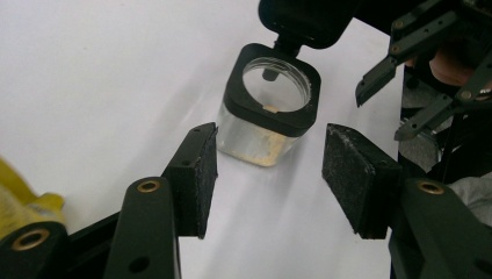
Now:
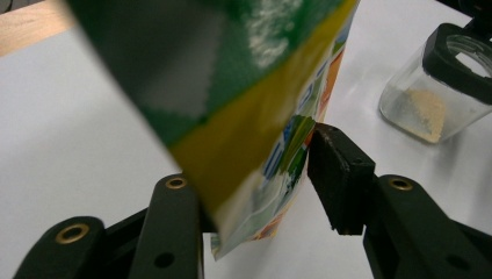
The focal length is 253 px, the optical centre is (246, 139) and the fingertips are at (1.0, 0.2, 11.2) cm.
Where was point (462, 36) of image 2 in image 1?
[269, 57]
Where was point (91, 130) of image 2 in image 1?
out of view
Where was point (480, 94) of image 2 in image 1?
[279, 129]
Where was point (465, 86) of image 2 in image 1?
[265, 123]
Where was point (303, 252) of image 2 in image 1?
out of view
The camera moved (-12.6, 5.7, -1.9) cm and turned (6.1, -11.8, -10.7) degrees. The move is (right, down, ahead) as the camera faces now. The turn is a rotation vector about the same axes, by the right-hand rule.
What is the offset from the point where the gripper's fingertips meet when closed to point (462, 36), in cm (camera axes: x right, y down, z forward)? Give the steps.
Match in image 1: (269, 57)
Lens distortion: small
With the camera's turn undone = (269, 57) rotated by (-6.1, 11.8, 10.7) degrees = (335, 93)
Shift in x = 335 - 462 = -127 px
Pixels from centre = 335 - 246 = 89 px
Depth = (focal length × move right - pixels from centre × move ahead) / shift = (253 × (-12.6) - 89 × (-1.9)) / (-127) = (-3187.8 - (-169.1)) / (-127) = -3018.7 / (-127) = 23.8 cm
Right of the camera ≈ 20.6 cm
Down from the camera ≈ -9.8 cm
From the fingertips = (right, down, depth) - fingertips = (20.6, -9.8, 23.8) - (1.0, 0.2, 11.2) = (19.6, -10.0, 12.6) cm
Between the fingers? no
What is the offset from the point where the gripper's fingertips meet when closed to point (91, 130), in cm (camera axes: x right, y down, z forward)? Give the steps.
Match in image 1: out of view, so can't triangulate
Depth by eye ≈ 20.1 cm
Right of the camera = (x - centre x) × depth / focal length = (91 - 246) × 20.1 / 253 = -12.3 cm
Down from the camera = (y - centre y) × depth / focal length = (130 - 139) × 20.1 / 253 = -0.7 cm
From the fingertips = (right, down, depth) - fingertips = (-12.3, -0.7, 20.1) - (1.0, 0.2, 11.2) = (-13.3, -0.9, 8.9) cm
Between the fingers? no
